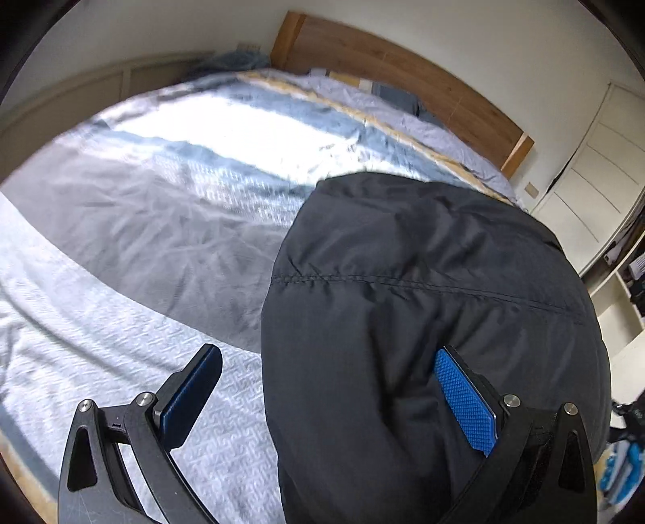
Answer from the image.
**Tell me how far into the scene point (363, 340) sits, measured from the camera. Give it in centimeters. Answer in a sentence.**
From where the picture was taken, point (363, 340) is about 11cm away.

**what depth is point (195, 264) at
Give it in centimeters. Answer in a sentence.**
The z-distance from the camera to point (195, 264) is 19cm.

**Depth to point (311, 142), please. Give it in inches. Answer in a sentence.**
The estimated depth of point (311, 142) from the camera is 18in.

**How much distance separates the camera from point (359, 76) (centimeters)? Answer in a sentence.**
The camera is separated from point (359, 76) by 114cm.

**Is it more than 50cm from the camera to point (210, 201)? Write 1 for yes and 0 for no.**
0

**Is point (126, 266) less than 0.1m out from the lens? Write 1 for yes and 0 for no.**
0

